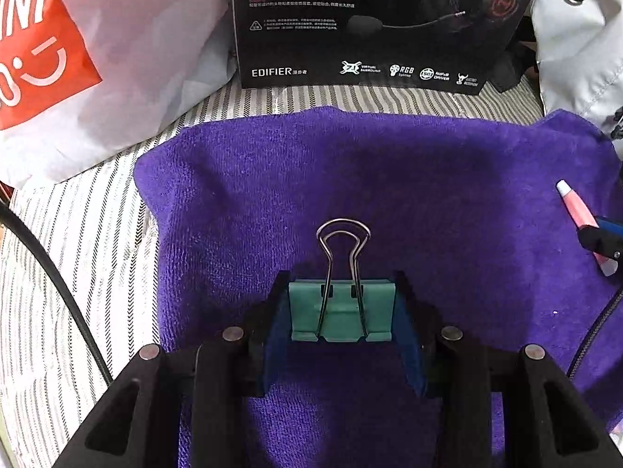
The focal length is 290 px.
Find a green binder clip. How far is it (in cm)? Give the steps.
Position in the image: (336, 310)
Endpoints: (296, 280), (388, 280)
Span in the image = 388 - 296 = 92 px
True span ≈ 3.7 cm
Depth = focal length · true span / span in the image = 290 · 3.7 / 92 = 11.7 cm
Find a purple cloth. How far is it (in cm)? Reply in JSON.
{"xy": [461, 205], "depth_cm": 16.0}
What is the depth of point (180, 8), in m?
0.105
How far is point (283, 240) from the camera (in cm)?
13.5
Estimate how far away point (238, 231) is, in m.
0.126
